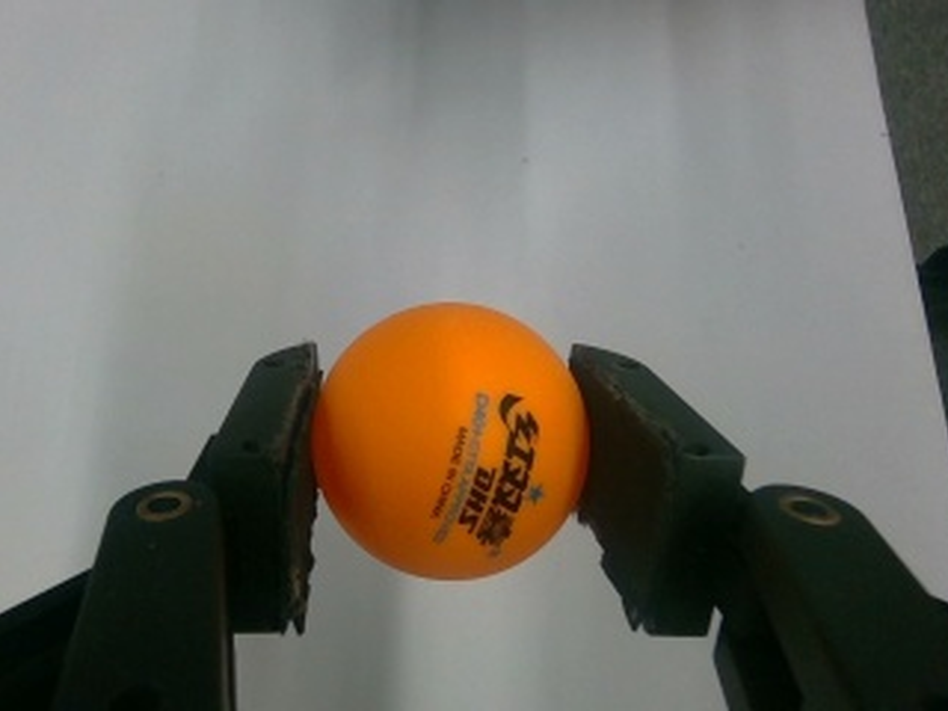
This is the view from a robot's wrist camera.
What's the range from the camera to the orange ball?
7.0 centimeters.
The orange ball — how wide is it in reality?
3.4 centimeters.
